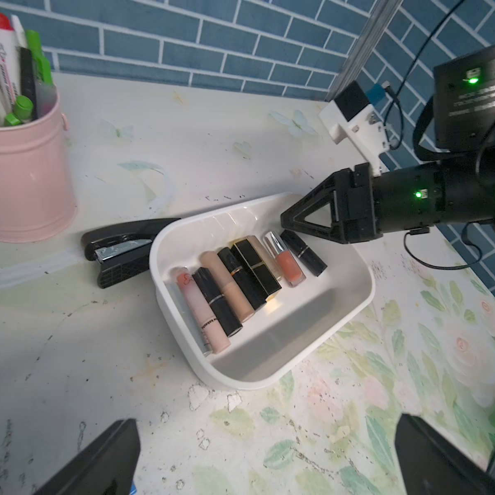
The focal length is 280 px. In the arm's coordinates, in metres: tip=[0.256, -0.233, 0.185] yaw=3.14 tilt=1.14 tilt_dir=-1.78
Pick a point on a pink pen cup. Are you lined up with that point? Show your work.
Pink pen cup: at (1, 167)
Where the gripper would land if it went straight down: (176, 455)
Gap right in the image ~ -0.165 m
Gap up in the image ~ 0.155 m
Image right, in the arm's axes = (cos(yaw), sin(yaw)) = (cos(3.14), sin(3.14)) = (-1.000, 0.002)
Image up, in the arm's axes = (-sin(yaw), cos(yaw)) = (-0.002, -1.000)
Move = gap right * image right + gap up * image up = -0.165 * (-1.000, 0.002) + 0.155 * (-0.002, -1.000) = (0.165, -0.155) m
New position = tip + move = (0.256, -0.233) + (0.165, -0.155) = (0.421, -0.388) m
Distance to move = sqrt(0.165**2 + (-0.155)**2) = 0.226 m
Lined up (within 0.02 m)? 0.226 >= 0.02, so no
